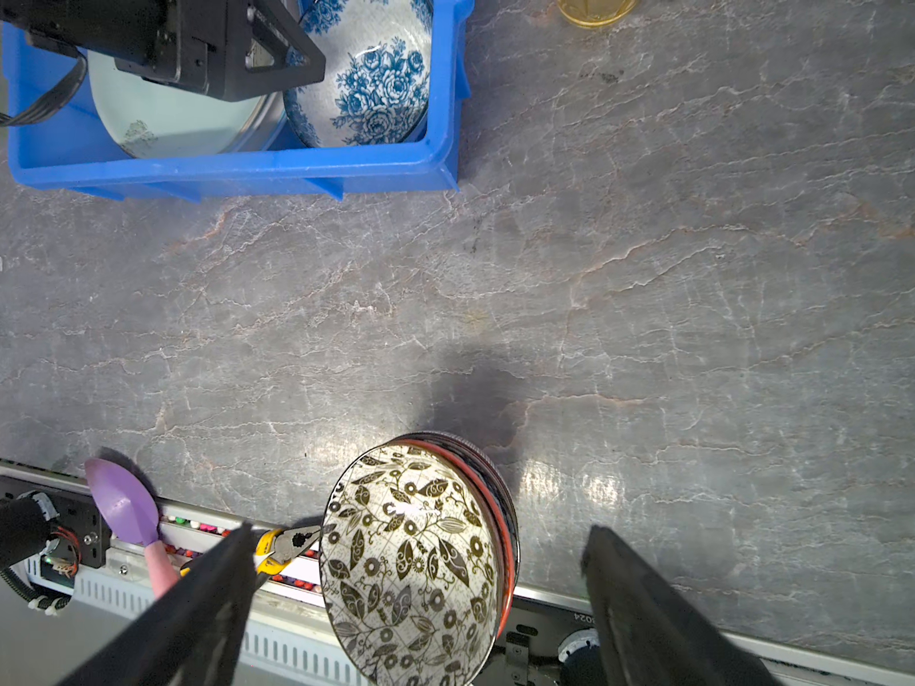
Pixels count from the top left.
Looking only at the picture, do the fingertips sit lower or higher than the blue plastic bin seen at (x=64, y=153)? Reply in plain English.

In the picture, the fingertips appear lower than the blue plastic bin seen at (x=64, y=153).

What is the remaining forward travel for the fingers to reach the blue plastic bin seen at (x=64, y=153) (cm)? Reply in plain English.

About 30.4 cm.

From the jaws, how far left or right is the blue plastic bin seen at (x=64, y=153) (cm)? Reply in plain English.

Should be 30.4 cm to the left.

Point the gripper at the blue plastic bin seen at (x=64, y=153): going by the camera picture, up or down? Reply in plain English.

Up, in the image.

